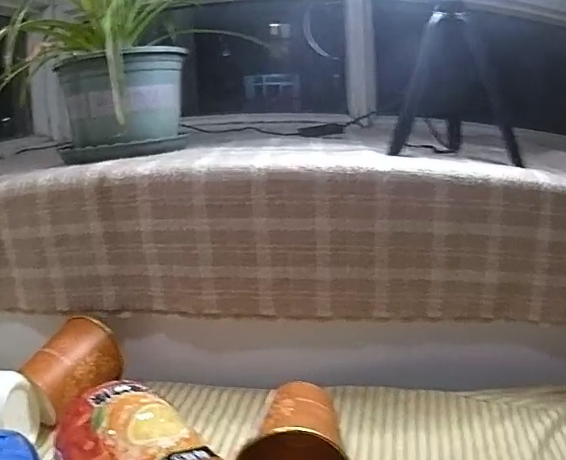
Check if the copper cup at (295, 454) is closer to camera than the point at (79, 232). Write 1 for yes and 0 for no. Not visible? Then just say NOT_FOUND.
=> 1
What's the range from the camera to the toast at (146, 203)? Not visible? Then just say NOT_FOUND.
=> NOT_FOUND
